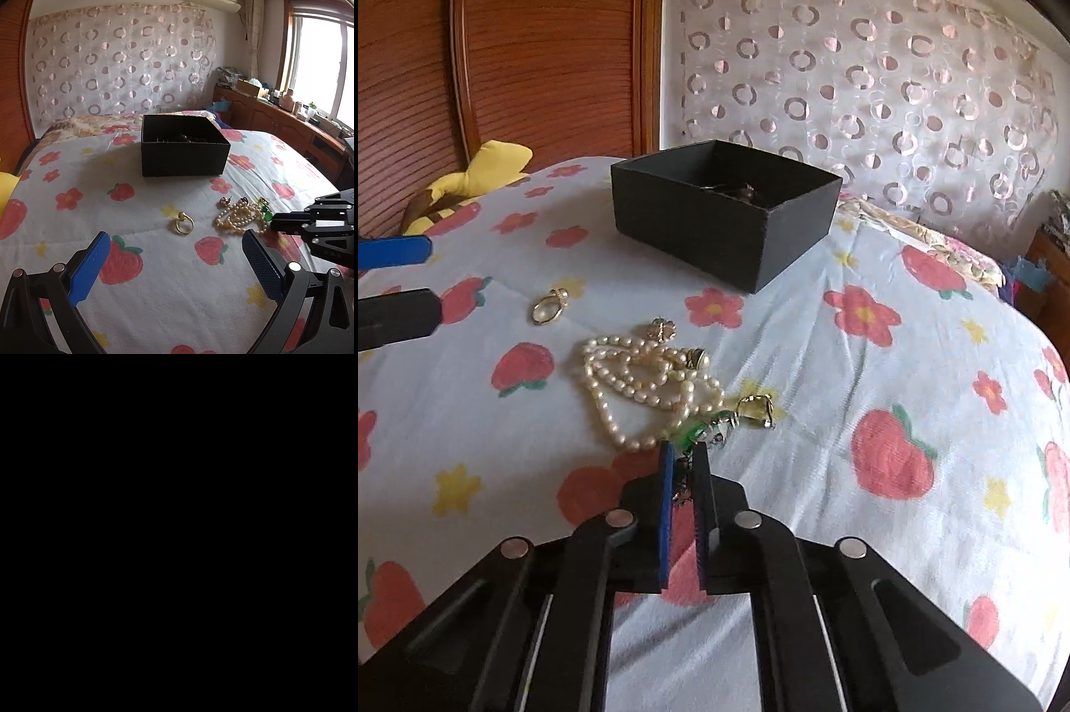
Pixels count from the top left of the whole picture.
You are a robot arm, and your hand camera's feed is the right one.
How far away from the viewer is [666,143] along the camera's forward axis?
1986 mm

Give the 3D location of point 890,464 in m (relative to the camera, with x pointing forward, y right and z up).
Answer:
(0.133, 0.081, -0.048)

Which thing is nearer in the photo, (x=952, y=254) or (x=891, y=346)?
(x=891, y=346)

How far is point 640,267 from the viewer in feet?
0.700

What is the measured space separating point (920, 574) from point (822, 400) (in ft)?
0.312

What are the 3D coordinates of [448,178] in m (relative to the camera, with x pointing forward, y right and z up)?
(0.436, -0.504, 0.358)

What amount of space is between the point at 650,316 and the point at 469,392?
106 mm

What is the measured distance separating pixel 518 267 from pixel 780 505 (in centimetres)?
22.5

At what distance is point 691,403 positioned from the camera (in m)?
0.142

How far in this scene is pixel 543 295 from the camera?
0.620ft

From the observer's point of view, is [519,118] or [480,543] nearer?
[480,543]

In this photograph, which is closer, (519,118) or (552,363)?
(552,363)

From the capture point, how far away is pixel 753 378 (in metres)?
0.160

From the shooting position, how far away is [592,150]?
954 mm

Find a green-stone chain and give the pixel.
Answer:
[692, 433]

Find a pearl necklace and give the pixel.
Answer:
[640, 378]

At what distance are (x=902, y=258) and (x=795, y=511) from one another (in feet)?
0.839

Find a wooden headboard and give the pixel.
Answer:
(553, 83)

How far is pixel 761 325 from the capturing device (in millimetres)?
185

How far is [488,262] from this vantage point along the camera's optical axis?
0.213 meters
